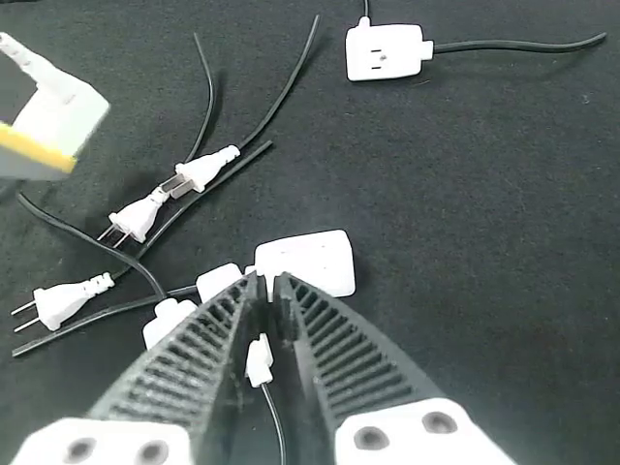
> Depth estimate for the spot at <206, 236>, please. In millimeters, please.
256 millimeters.
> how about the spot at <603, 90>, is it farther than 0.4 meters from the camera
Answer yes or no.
No.
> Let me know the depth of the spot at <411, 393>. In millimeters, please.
89 millimeters.
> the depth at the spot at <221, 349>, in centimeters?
10.3 centimeters.
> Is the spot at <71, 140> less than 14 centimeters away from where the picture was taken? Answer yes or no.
No.
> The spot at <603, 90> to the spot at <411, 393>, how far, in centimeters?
27.3 centimeters.
